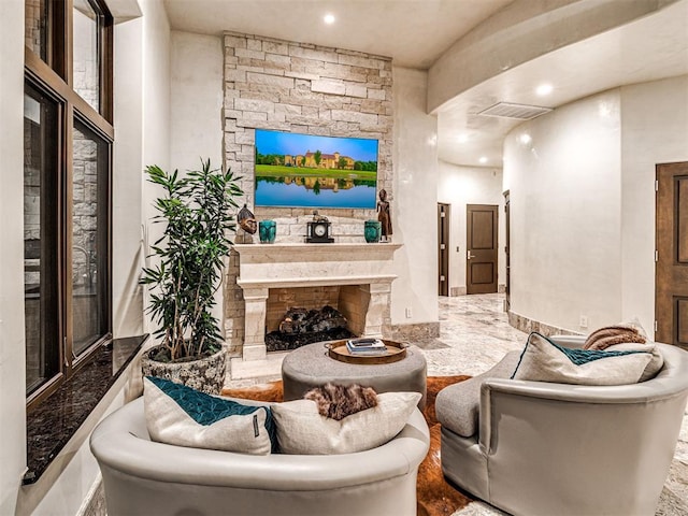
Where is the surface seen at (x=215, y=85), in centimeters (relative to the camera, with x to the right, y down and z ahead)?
(-137, -183, 421)

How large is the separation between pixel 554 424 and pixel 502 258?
8.25 meters

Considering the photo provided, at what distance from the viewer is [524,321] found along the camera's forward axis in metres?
5.49

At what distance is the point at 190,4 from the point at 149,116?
142cm

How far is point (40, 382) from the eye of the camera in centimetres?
171

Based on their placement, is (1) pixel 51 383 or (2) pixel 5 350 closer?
(2) pixel 5 350

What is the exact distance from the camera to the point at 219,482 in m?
0.97

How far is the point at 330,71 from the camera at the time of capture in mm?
4543

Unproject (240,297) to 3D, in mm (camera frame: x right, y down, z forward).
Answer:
(-1134, 429, 4328)

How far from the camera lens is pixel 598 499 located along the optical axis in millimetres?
1600

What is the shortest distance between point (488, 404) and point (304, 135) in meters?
3.53

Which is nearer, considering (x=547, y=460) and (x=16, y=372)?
(x=16, y=372)

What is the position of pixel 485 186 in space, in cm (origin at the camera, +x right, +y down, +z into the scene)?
(325, -164, 910)

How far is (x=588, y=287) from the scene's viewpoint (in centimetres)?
452

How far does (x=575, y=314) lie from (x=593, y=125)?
216 centimetres

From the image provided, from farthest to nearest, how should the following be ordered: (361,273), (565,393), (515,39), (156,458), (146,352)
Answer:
(361,273)
(515,39)
(146,352)
(565,393)
(156,458)

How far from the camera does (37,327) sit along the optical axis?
1.71 meters

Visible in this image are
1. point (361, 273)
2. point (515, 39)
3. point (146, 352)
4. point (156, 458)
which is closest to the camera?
point (156, 458)

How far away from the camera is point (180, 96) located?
4102 mm

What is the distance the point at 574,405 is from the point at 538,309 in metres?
4.04

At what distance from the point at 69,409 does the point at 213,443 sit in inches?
37.2

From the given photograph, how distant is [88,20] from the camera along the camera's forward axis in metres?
2.42

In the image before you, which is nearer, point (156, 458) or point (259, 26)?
point (156, 458)
